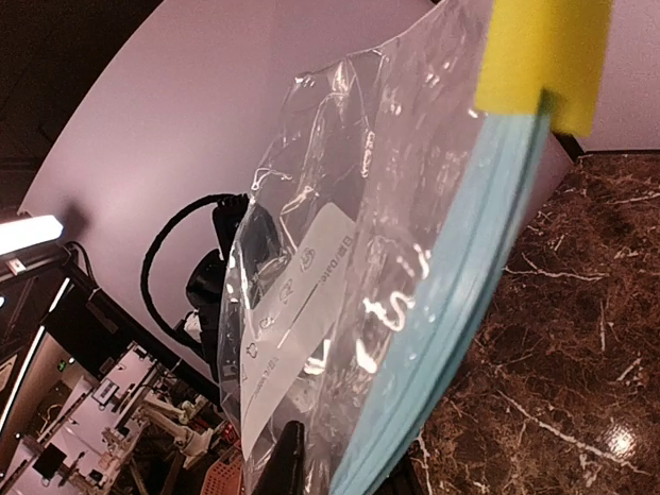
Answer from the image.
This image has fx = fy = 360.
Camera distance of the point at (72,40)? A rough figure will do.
2.09 m.
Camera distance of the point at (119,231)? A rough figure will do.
0.69 m.
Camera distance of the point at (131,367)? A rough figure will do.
3.88 m.
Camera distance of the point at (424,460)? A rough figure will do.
0.49 m.
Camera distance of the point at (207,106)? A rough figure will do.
0.67 m.
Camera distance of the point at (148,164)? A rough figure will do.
0.68 m.
